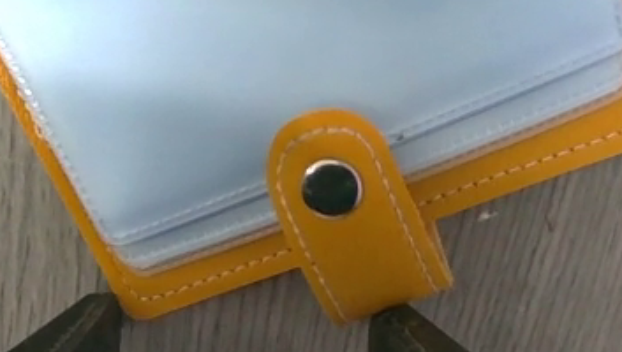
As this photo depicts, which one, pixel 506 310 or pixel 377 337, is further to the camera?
pixel 506 310

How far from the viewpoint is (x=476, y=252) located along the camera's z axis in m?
0.15

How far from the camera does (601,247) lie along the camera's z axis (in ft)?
0.50

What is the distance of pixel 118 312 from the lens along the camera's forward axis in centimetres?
13.9

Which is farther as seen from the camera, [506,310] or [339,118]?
[506,310]

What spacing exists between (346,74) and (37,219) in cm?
6.5

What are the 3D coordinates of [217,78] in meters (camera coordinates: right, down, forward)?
(-0.015, -0.015, 0.120)

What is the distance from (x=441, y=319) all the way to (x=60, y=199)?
3.07 inches

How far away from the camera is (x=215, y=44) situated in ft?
0.39

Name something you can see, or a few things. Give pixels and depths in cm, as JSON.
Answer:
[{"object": "card holder", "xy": [358, 249], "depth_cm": 12.4}]

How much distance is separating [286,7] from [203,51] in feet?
0.05

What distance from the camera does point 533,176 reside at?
0.432ft

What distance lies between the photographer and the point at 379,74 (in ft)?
0.40

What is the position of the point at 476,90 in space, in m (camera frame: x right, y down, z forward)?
(0.026, -0.013, 0.123)

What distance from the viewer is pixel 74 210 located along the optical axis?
0.429 ft

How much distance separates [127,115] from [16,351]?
0.133 feet

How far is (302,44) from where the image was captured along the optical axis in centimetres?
11.9
